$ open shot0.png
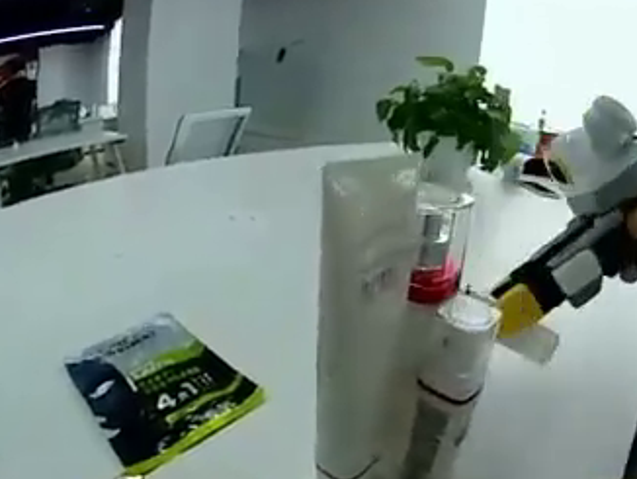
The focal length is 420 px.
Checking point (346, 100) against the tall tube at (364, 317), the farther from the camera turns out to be point (346, 100).
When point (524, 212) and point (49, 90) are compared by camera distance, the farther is point (49, 90).
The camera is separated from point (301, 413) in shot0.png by 27.3 cm.
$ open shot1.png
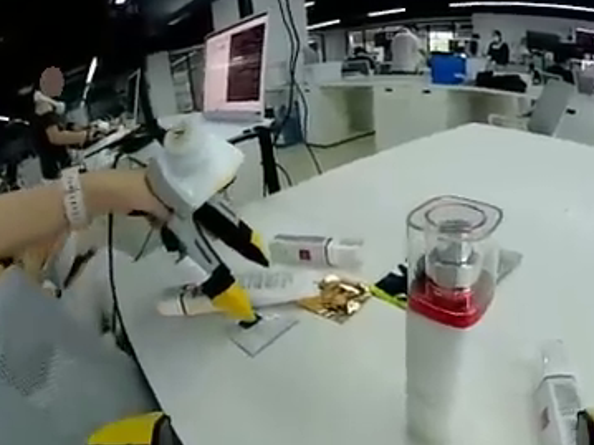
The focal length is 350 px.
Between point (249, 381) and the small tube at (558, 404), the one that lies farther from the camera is point (249, 381).
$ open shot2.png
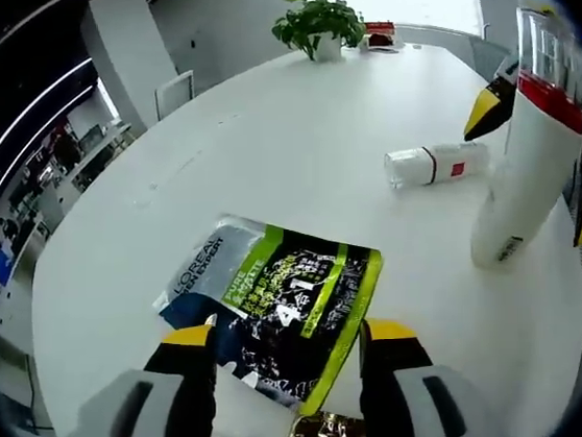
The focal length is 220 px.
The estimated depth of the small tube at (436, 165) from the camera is 15.9 cm.
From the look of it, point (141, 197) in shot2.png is 31.0 cm from the camera.
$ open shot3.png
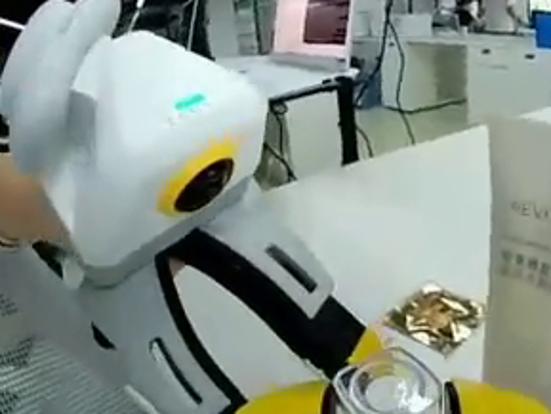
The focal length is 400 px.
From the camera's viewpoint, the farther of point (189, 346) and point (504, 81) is point (504, 81).
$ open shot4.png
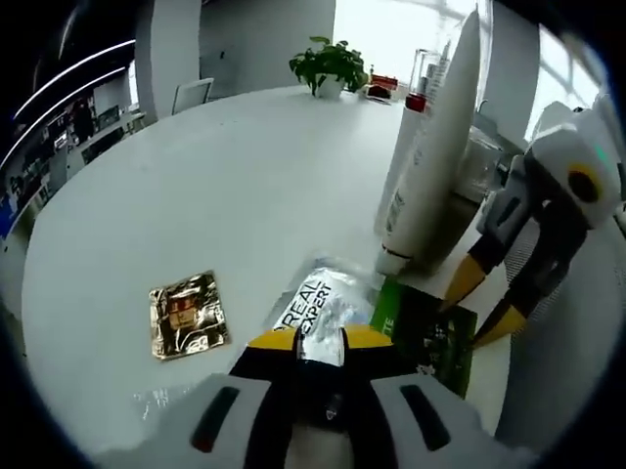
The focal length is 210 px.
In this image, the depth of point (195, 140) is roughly 37.1 cm.
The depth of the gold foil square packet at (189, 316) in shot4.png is 12.1 cm.
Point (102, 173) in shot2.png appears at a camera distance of 57.8 cm.
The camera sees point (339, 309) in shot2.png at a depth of 12.8 cm.
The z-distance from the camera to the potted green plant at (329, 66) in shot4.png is 68.1 cm.
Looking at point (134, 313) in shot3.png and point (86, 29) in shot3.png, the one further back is point (134, 313) in shot3.png.
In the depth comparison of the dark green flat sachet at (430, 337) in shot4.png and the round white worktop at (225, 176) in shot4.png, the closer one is the dark green flat sachet.
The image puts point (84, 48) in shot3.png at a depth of 10.0 cm.
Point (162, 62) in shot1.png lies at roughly 487.9 cm from the camera.
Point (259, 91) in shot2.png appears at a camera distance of 55.0 cm.
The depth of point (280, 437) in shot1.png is 22.8 cm.
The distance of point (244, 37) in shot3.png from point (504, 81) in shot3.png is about 348.4 cm.
